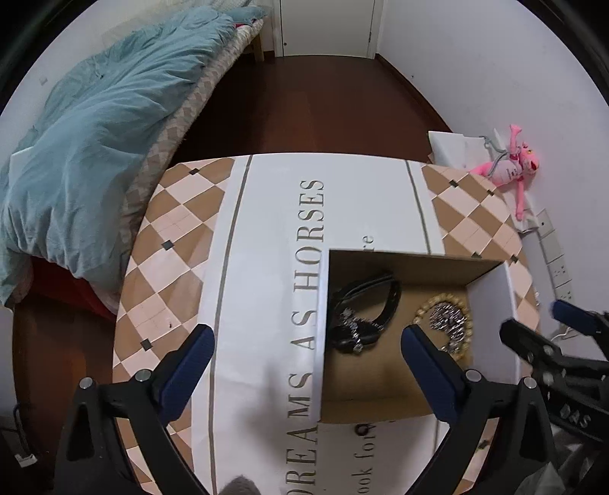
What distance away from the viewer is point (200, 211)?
10.55 inches

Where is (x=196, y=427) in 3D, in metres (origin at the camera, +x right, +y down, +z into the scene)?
(-0.108, 0.166, 0.168)

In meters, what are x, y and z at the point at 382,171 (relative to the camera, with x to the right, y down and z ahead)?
(0.106, -0.120, 0.294)

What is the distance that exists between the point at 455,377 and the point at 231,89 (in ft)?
5.94

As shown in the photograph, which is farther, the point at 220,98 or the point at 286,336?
the point at 220,98

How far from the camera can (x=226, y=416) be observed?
17.6cm

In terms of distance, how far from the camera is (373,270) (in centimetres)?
19.2

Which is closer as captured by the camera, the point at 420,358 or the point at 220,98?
the point at 420,358

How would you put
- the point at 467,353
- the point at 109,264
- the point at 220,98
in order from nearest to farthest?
the point at 467,353 < the point at 109,264 < the point at 220,98

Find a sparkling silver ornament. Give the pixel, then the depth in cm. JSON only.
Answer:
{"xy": [355, 330], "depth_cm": 18.3}

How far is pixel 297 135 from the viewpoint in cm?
100.6

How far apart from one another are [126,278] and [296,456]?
278 millimetres

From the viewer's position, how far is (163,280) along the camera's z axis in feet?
0.76

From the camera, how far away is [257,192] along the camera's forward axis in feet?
0.91

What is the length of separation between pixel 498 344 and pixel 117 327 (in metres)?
0.41

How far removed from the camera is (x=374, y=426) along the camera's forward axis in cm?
17.2

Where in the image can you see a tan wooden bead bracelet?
(463, 305)

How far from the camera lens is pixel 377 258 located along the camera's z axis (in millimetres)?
174

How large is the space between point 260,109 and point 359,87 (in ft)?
2.37
